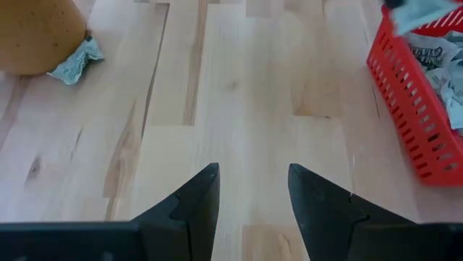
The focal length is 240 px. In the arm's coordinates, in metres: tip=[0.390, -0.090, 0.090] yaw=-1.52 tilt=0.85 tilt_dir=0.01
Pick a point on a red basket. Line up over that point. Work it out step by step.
Red basket: pixel (432, 143)
Spot straight below the gripper: (243, 206)
Error right in the image ≈ 0.131 m
Error up in the image ≈ 0.034 m
Image right, in the arm's axes = (cos(yaw), sin(yaw)) = (cos(-1.52), sin(-1.52)) = (0.051, -0.999)
Image up, in the arm's axes = (-sin(yaw), cos(yaw)) = (0.999, 0.051)
Move = error right × image right + error up × image up = 0.131 × (0.051, -0.999) + 0.034 × (0.999, 0.051) = (0.041, -0.129) m
Goal = tip + move = (0.390, -0.090) + (0.041, -0.129) = (0.431, -0.219) m
Length of the move = √(0.041² + (-0.129)²) = 0.135 m
Lined up to begin with (within 0.02 m)? 0.135 ≥ 0.02, so no
